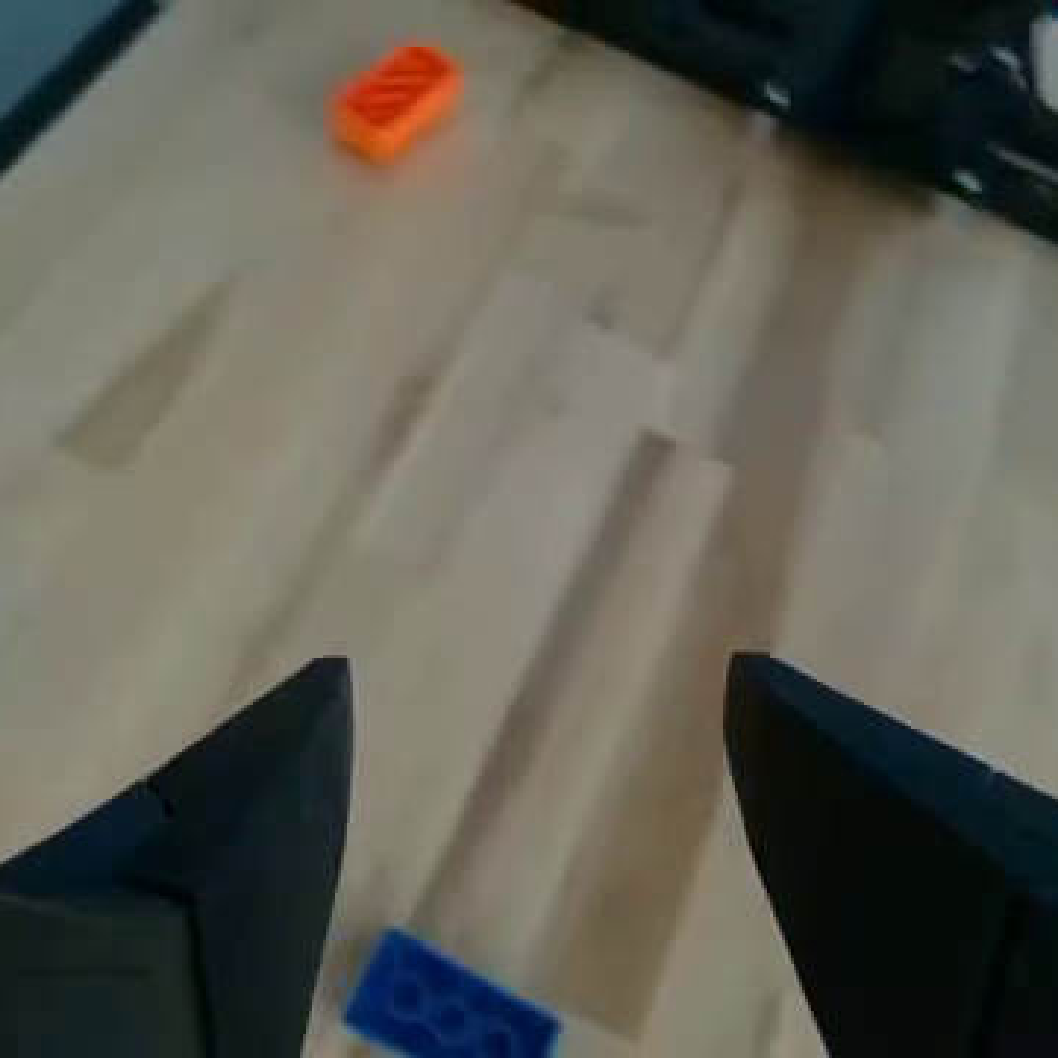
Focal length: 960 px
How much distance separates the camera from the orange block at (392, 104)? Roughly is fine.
about 46 centimetres
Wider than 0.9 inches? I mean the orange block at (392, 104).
yes
